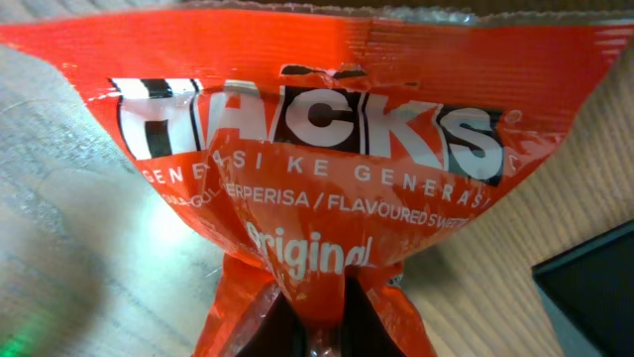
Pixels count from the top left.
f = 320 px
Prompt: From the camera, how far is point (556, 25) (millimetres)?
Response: 98 mm.

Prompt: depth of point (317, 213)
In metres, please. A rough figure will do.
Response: 0.07 m.

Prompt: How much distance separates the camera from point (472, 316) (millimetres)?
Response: 166 mm.

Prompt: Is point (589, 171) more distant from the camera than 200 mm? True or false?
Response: False.

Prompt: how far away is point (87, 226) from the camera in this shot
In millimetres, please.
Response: 117 mm.

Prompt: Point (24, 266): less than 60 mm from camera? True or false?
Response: False.

